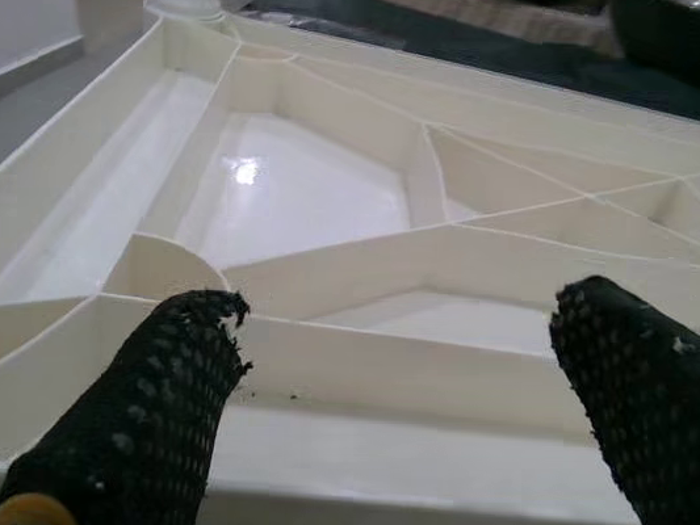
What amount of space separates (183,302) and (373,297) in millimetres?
105

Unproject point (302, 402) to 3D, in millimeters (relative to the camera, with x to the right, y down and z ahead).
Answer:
(-13, 38, 144)

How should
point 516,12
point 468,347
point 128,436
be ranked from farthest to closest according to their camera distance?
1. point 516,12
2. point 468,347
3. point 128,436

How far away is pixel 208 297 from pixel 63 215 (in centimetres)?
11.8

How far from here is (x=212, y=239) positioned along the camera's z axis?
0.195m

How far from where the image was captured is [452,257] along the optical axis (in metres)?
0.186

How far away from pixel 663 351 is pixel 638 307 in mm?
11

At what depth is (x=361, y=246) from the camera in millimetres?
177

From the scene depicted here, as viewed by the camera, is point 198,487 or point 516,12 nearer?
point 198,487

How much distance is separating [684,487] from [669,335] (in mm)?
20

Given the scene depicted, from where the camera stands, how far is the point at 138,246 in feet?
0.467

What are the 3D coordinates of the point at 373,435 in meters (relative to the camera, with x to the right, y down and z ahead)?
(0.006, 0.046, 0.141)

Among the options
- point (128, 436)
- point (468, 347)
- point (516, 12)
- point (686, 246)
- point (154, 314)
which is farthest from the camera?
point (516, 12)

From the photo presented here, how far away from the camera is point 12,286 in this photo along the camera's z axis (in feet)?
0.500

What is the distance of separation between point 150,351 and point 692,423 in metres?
0.072

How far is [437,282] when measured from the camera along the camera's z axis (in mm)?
195

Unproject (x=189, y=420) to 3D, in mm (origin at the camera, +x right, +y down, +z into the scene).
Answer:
(-22, 22, 73)

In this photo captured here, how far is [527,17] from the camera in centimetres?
90.2

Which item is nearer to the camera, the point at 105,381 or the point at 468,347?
the point at 105,381

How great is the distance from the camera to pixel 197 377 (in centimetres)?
7.8

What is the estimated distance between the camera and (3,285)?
15.2 cm

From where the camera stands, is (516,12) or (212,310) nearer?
(212,310)

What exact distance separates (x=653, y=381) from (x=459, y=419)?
8.2 centimetres
